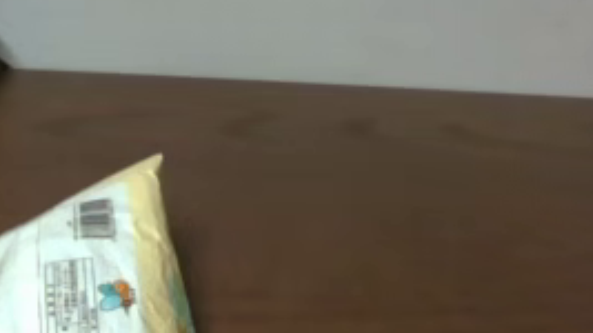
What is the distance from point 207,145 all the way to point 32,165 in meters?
0.121

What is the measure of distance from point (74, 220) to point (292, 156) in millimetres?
226

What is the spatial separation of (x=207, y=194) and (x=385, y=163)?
0.128m

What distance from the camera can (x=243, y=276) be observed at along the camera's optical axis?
1.261 ft

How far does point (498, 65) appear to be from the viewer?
618 mm

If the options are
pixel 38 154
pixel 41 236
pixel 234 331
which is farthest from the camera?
pixel 38 154

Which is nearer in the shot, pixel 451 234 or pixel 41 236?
pixel 41 236

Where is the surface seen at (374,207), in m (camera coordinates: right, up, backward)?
(0.046, -0.025, -0.455)

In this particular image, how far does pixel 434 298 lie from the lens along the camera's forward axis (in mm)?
386

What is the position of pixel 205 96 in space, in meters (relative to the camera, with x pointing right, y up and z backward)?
(-0.074, 0.056, -0.573)

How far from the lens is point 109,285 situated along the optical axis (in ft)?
0.895

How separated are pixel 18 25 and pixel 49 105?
0.087 meters

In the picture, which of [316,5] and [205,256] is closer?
[205,256]

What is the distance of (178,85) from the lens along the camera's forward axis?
1.923 ft

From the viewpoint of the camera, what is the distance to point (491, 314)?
38.0cm

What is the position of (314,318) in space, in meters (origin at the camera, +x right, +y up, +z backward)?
(0.008, -0.075, -0.361)

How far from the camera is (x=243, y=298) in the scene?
14.49 inches

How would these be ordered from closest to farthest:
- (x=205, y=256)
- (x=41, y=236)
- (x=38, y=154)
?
(x=41, y=236) → (x=205, y=256) → (x=38, y=154)

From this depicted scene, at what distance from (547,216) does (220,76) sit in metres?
0.278

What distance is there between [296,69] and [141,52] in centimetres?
13.0

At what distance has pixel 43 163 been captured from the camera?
46.1 centimetres

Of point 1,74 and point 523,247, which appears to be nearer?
point 523,247

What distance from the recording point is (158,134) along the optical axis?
1.684 ft
